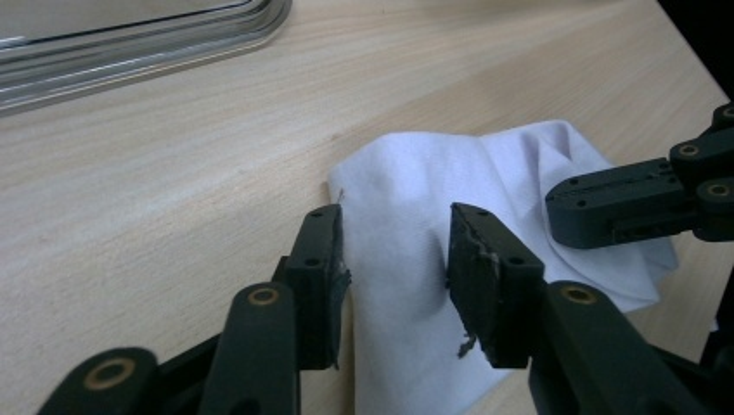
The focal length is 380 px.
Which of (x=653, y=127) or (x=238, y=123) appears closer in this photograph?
(x=238, y=123)

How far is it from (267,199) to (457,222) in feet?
0.206

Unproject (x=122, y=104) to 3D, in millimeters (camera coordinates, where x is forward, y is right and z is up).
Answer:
(112, -74, 31)

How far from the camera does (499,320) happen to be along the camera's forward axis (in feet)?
0.233

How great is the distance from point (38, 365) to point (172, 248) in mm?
38

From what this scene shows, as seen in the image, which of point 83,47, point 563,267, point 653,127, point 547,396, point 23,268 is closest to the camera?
point 547,396

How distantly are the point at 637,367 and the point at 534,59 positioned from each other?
219mm

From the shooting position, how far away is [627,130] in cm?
25.1

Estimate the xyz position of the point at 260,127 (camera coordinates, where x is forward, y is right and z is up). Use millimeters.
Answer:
(130, -37, 28)

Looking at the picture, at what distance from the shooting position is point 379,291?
100 millimetres

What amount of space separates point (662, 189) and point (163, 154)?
0.513ft

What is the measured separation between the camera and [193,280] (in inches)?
4.14

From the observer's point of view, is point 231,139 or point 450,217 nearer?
point 450,217

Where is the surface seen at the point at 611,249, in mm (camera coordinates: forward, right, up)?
(145, 95, -16)

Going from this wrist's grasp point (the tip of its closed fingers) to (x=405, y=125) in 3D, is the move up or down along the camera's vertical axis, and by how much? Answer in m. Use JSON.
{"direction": "up", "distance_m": 0.043}

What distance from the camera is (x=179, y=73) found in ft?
0.405

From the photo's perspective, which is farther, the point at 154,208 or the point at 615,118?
the point at 615,118

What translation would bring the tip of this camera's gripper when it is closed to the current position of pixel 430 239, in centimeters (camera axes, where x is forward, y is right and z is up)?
(-1.2, 0.7, -0.1)

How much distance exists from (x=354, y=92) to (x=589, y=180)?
0.097m

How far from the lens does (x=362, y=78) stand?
0.159m

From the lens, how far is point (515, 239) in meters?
0.077

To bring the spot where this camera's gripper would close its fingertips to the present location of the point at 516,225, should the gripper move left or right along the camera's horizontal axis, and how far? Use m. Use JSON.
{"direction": "right", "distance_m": 0.045}

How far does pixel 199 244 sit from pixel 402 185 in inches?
2.40

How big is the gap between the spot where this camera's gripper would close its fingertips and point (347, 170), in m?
0.024

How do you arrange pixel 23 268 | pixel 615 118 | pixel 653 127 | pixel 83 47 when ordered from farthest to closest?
pixel 653 127 → pixel 615 118 → pixel 83 47 → pixel 23 268

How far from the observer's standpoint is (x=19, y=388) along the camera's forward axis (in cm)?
8.3

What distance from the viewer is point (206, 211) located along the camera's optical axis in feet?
0.371
